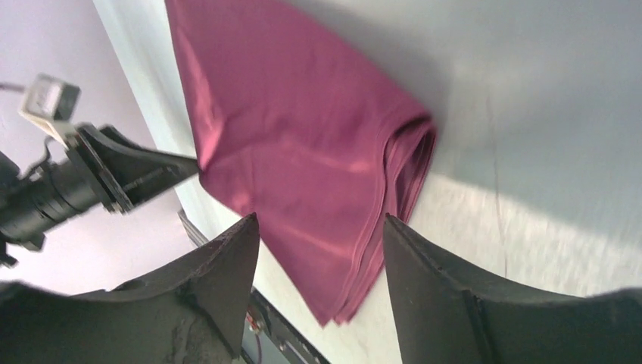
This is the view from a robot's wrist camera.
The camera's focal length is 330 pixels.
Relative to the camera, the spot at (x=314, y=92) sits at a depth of 19.2cm.
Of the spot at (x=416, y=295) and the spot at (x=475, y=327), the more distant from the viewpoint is the spot at (x=416, y=295).
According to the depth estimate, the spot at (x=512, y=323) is 4.8cm from the camera.
